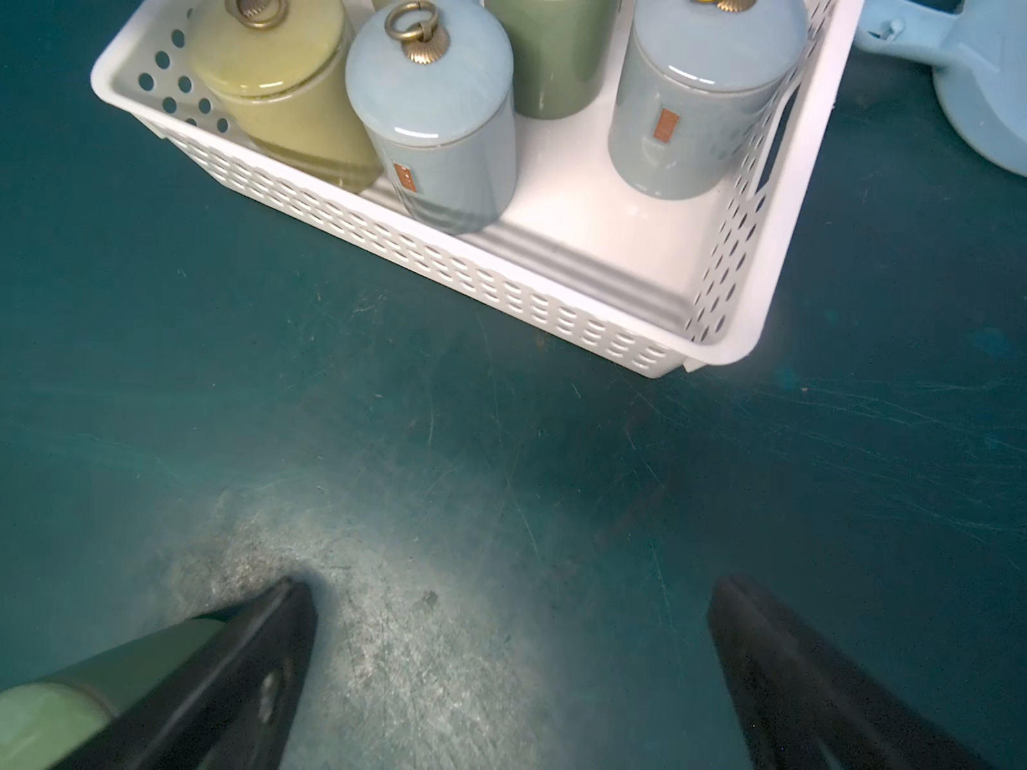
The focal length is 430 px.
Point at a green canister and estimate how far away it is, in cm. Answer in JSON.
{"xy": [557, 30], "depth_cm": 23.8}
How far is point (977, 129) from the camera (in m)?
0.274
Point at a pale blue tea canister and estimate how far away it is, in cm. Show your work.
Location: (429, 68)
Opposite edges: (362, 120), (513, 113)
Size in the image = √((513 - 362)² + (120 - 113)²) = 151 px
True size ≈ 7.3 cm
Distance from the camera = focal length · true size / size in the image = 430 · 7.3 / 151 = 20.8 cm
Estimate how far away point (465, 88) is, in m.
0.200
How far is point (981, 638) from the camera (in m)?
0.222
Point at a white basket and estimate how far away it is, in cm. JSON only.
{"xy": [642, 276], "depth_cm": 27.2}
